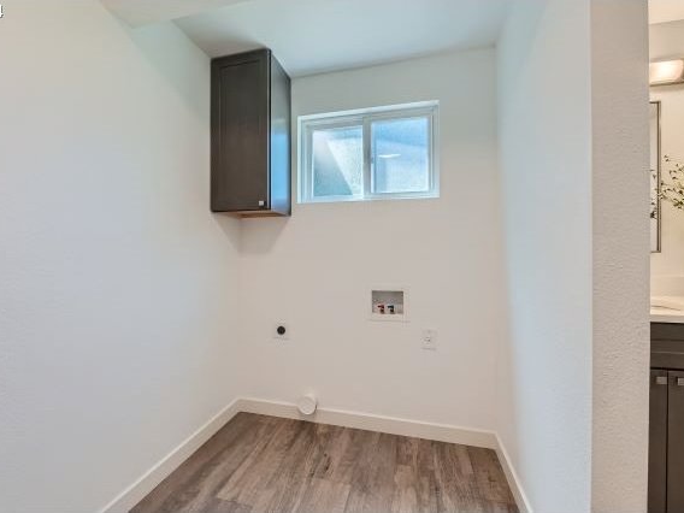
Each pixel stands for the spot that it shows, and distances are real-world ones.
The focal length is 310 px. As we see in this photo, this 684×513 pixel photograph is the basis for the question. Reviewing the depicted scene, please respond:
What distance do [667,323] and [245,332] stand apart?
230cm

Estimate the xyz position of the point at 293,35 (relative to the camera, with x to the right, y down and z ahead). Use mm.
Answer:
(-291, -1303, 1819)

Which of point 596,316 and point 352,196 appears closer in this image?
point 596,316

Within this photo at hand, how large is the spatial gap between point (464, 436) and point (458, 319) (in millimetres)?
723

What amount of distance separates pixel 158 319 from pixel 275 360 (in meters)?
0.92

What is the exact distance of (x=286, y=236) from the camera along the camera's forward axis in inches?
89.5

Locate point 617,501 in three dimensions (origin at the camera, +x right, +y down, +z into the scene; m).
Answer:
(0.70, 0.63, 0.81)

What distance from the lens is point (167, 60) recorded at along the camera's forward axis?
67.0 inches

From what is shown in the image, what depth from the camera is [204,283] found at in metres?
1.98

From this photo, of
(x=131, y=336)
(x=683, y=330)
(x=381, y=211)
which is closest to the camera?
(x=683, y=330)

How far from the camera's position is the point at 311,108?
2235mm

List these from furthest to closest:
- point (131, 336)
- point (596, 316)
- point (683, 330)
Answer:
point (131, 336), point (683, 330), point (596, 316)

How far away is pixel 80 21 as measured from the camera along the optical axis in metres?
1.23

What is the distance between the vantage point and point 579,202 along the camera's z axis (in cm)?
88

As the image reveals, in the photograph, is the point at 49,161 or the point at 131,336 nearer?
the point at 49,161

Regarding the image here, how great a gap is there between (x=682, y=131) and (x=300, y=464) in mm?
2660

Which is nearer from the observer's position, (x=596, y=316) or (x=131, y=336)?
(x=596, y=316)

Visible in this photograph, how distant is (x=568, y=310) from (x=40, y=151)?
1870 millimetres

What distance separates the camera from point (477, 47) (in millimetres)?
1958

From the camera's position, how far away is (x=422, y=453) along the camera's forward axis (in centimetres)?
187

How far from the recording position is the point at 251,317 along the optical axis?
234cm

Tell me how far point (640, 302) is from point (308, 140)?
2.10 meters

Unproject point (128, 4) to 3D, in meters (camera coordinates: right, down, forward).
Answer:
(-0.92, -1.09, 1.31)
